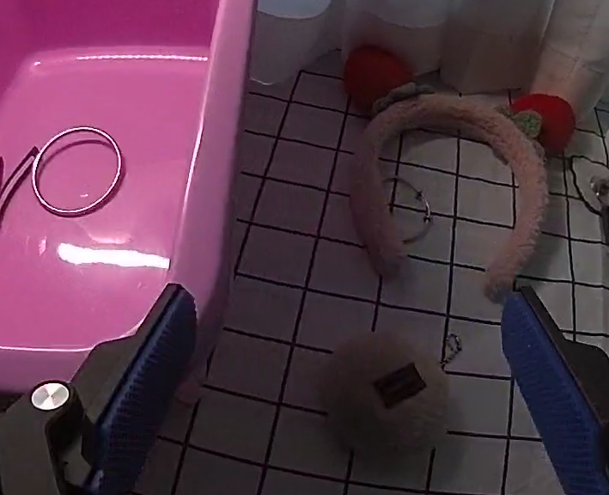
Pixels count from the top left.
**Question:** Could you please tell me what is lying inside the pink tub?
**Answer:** A thin metallic ring-shaped item

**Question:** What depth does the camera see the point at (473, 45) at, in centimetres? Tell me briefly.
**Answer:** Depth: 38.7 cm.

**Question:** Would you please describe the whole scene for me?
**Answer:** A bright pink tub stands on the left of a white surface with a dark grid pattern, with a thin ring-shaped item inside it. To the right are a fuzzy headband with red decorations, a hoop-like item and a round fluffy object with a dark patch. White fabric hangs along the back, and the gripper's two dark and blue fingers reach in from the bottom.

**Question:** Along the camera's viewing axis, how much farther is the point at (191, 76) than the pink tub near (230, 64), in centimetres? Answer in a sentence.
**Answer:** The gap is 24.0 cm.

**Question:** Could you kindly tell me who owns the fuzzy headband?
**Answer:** Sorry, the photo can't show that.

